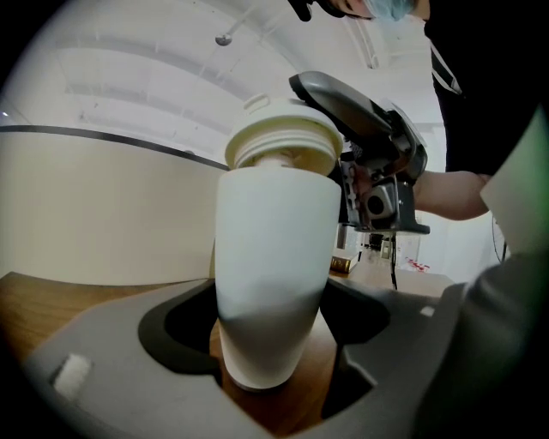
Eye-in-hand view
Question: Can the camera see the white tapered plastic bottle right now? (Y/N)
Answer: Y

